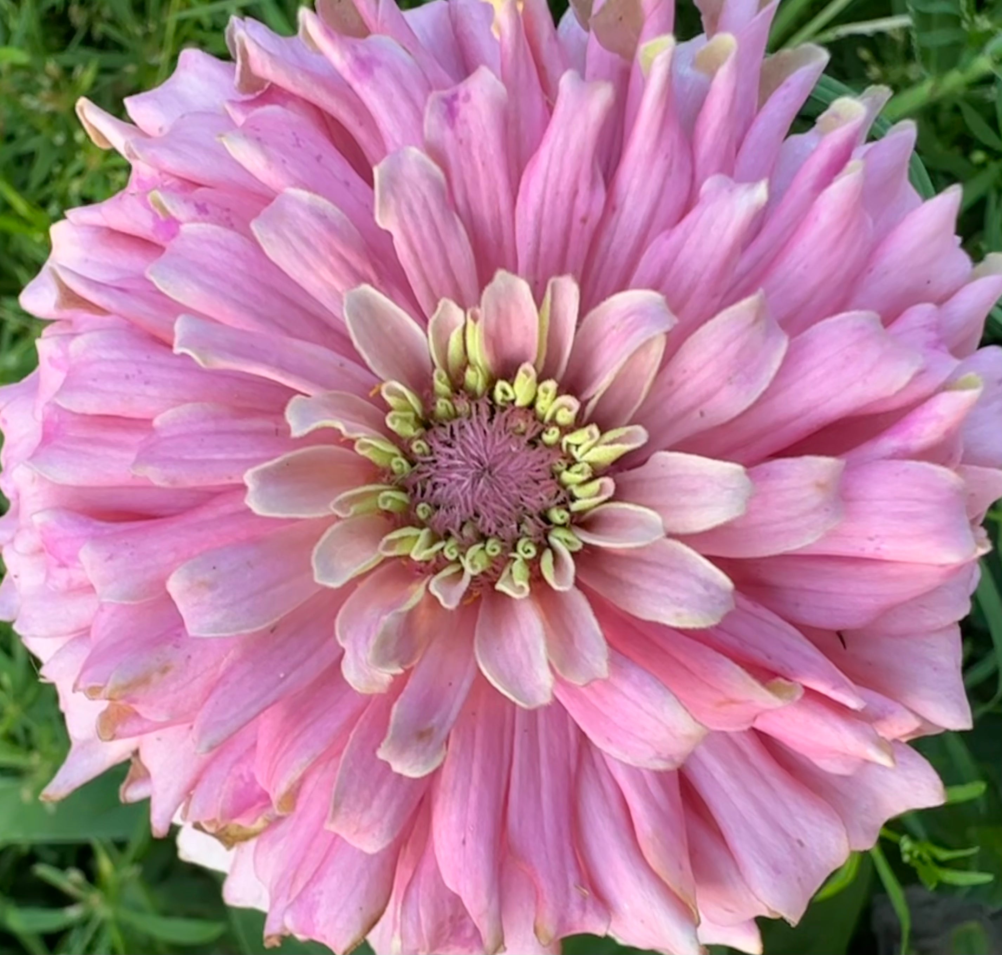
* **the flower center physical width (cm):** 1.6
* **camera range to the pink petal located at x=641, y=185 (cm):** 16.4
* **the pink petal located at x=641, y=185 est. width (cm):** 0.7
